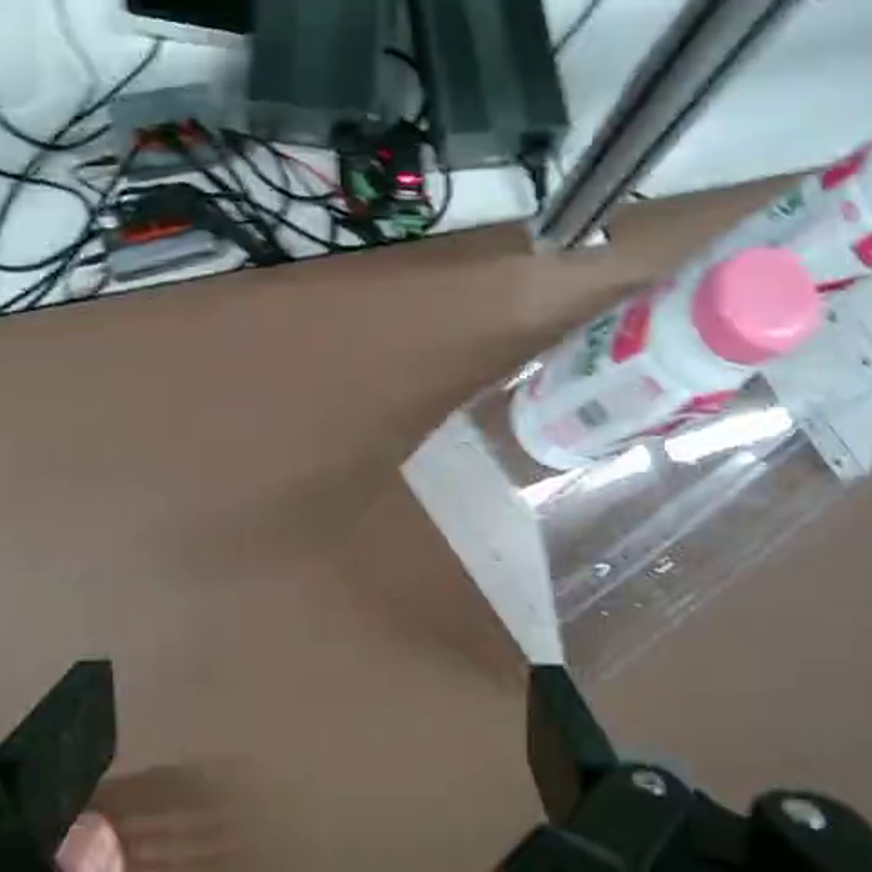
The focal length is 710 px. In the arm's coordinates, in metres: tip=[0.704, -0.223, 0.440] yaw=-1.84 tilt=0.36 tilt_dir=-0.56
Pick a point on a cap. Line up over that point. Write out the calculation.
Cap: pixel (756, 300)
Going straight down, the gripper lands at: (303, 622)
Offset right in the image ≈ 0.150 m
Offset up in the image ≈ 0.118 m
Image right, in the arm's axes = (cos(yaw), sin(yaw)) = (cos(-1.84), sin(-1.84)) = (-0.266, -0.964)
Image up, in the arm's axes = (-sin(yaw), cos(yaw)) = (0.964, -0.266)
Move = offset right × image right + offset up × image up = 0.150 × (-0.266, -0.964) + 0.118 × (0.964, -0.266) = (0.074, -0.176) m
Target = tip + move = (0.704, -0.223) + (0.074, -0.176) = (0.778, -0.399) m
Length of the move = √(0.074² + (-0.176)²) = 0.191 m
Lined up before moving (within 0.02 m)? 0.191 ≥ 0.02, so no
